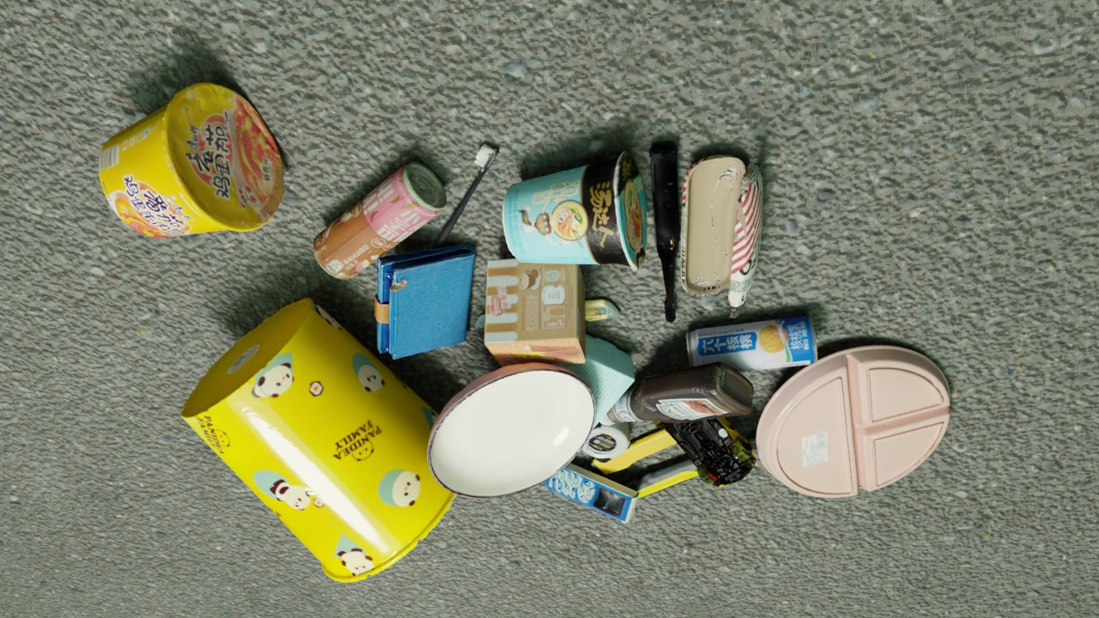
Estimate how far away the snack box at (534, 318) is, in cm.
82.0
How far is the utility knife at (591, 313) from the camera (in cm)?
89.0
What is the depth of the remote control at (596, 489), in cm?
104.1
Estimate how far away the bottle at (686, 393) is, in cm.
88.9
